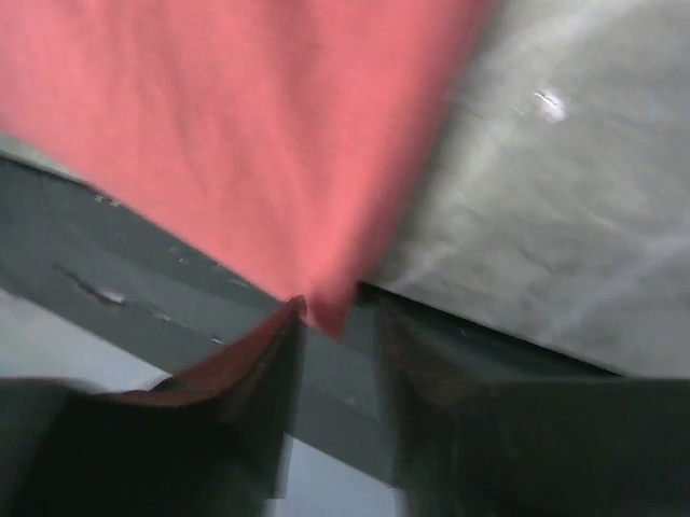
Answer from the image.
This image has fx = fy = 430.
If you stretched a string from the spot at pixel (205, 393) straight to the spot at pixel (415, 105), how long would it be? Report lengths in meters.

roughly 0.084 m

camera to the spot at pixel (303, 406) longer than camera to the spot at pixel (415, 105)? (yes/no)

yes

How far away from the viewer does the spot at pixel (573, 238) sit? Report lengths in meters.

roughly 0.117 m

How far back from the lens is the spot at pixel (479, 207)? Report lengths in meters.

roughly 0.125 m

Guess how far the spot at pixel (64, 379) is from the lens. Report lengths in meters.

roughly 0.385 m

How far is the spot at pixel (205, 393) from where the picture was taken? Report lengths in meters.

roughly 0.068 m

